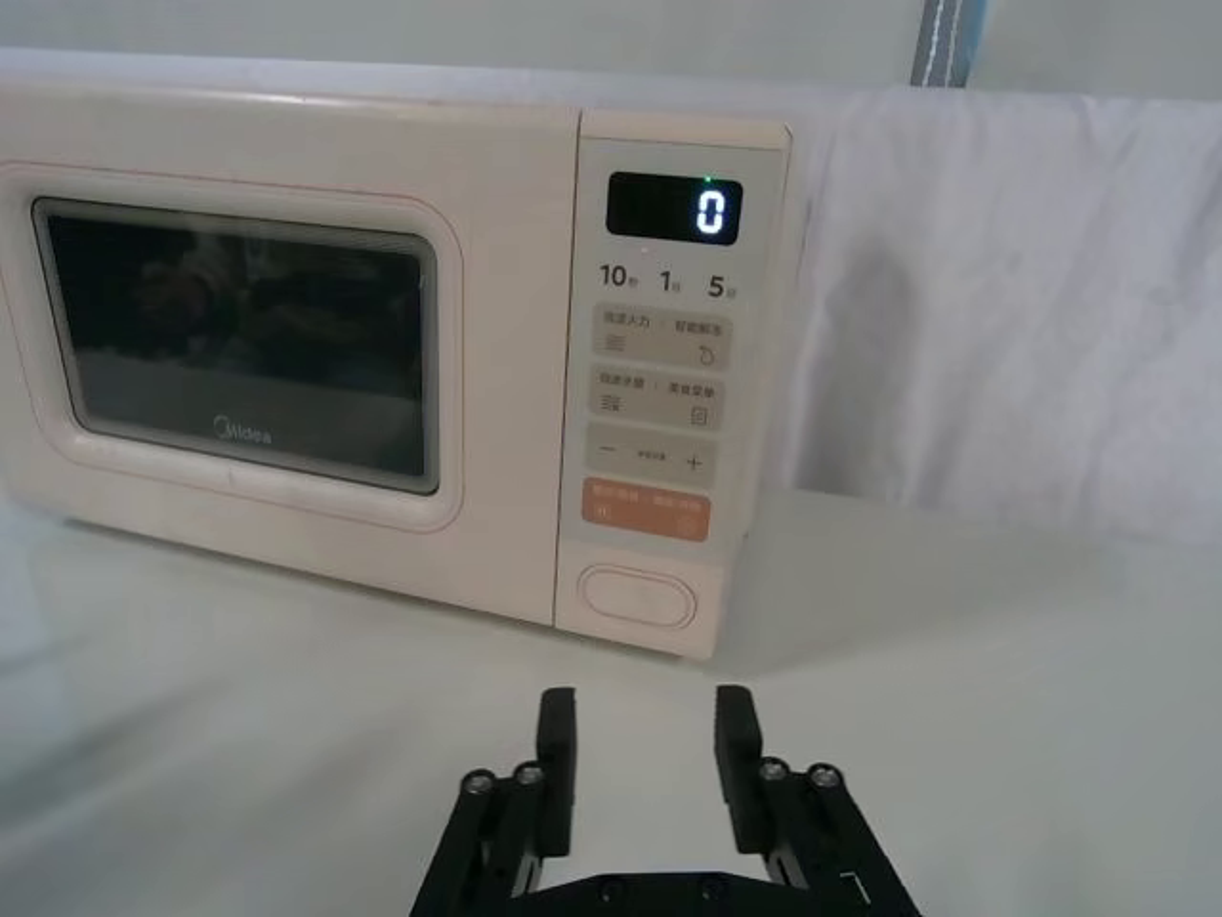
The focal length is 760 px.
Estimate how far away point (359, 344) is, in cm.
36.1
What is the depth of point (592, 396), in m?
0.332
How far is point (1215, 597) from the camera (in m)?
0.491
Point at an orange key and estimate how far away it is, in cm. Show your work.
Location: (646, 511)
Opposite edges: (585, 497), (709, 521)
Span in the image = √((709 − 585)² + (521 − 497)²) = 126 px
Actual span ≈ 5.8 cm
Distance from the camera = focal length × actual span / span in the image = 760 × 5.8 / 126 = 35.0 cm
